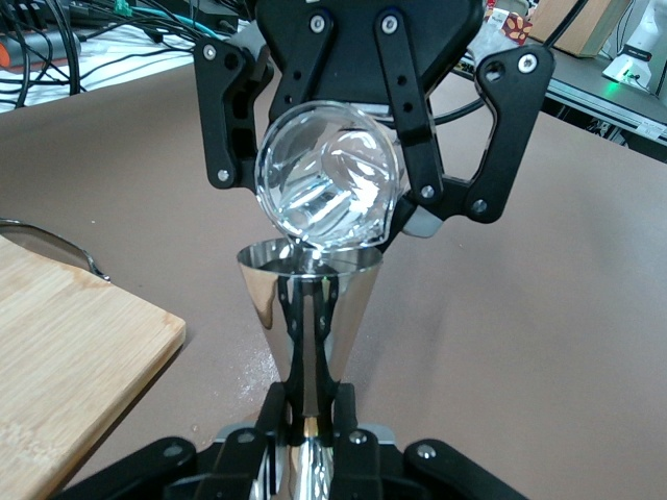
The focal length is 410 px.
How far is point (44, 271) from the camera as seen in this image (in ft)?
0.807

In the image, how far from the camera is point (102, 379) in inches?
8.17

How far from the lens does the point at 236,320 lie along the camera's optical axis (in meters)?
0.282

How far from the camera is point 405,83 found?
0.472 feet

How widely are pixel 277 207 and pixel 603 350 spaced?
0.364 meters

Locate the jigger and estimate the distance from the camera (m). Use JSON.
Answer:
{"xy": [307, 303], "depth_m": 0.124}

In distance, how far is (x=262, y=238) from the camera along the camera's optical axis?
356 millimetres

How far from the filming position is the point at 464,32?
0.452 feet

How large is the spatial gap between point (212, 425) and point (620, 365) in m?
0.356

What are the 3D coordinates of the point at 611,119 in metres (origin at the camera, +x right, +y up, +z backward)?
(1.033, 0.510, -1.509)

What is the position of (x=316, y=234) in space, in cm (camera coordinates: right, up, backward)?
(-0.8, 0.7, -15.2)

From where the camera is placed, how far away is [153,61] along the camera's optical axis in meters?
0.584

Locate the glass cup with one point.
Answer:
(327, 174)

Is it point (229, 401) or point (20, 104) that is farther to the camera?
point (20, 104)

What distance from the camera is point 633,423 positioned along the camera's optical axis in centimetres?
31.5

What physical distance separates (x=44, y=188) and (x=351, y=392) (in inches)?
12.40

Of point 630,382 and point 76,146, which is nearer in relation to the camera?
point 630,382

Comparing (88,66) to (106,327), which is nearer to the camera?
(106,327)

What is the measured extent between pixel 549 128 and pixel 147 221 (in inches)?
36.36
